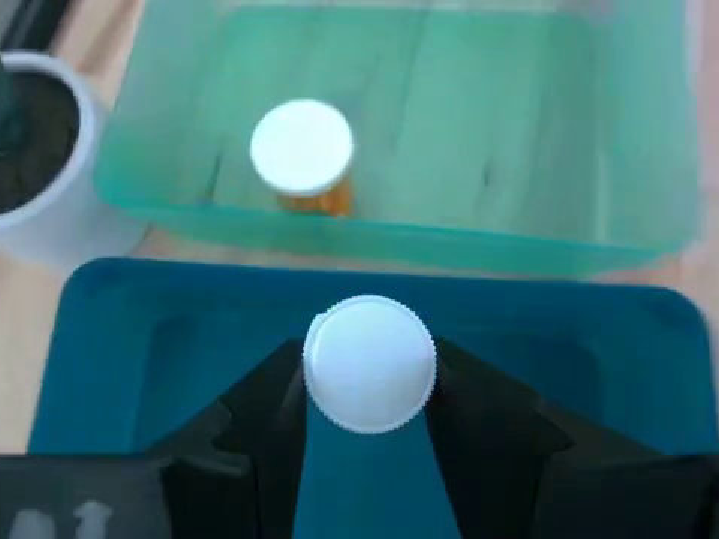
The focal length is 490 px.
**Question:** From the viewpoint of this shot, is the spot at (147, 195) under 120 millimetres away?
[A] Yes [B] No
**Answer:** [B]

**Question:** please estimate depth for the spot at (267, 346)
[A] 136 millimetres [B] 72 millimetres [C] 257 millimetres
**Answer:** [C]

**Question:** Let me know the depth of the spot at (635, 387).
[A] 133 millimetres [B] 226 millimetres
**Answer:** [B]

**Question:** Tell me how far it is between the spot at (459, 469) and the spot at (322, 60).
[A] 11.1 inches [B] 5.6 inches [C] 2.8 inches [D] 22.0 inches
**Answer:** [A]

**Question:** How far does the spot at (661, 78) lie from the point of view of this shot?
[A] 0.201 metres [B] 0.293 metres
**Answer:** [B]

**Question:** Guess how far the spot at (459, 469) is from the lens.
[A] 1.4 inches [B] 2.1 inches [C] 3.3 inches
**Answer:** [C]

